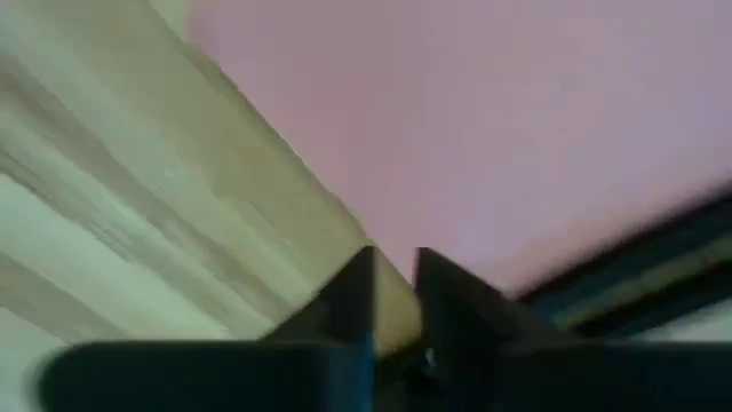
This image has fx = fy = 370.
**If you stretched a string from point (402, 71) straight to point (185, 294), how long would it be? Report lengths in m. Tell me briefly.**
Straight-line distance, point (402, 71) to point (185, 294): 0.195 metres.

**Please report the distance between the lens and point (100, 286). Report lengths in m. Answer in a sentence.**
Looking through the camera, point (100, 286) is about 0.241 metres away.

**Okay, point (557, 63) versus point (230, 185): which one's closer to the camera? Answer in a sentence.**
From the camera's viewpoint, the closer of point (557, 63) and point (230, 185) is point (557, 63).

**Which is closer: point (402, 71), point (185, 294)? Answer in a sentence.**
Point (402, 71) and point (185, 294) differ in depth, and the closer of them is point (402, 71).

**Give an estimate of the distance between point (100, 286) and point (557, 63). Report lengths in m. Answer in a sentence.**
Measured point to point, point (100, 286) and point (557, 63) are 0.298 metres apart.

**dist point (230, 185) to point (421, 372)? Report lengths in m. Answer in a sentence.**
The real-world distance between point (230, 185) and point (421, 372) is approximately 0.177 metres.

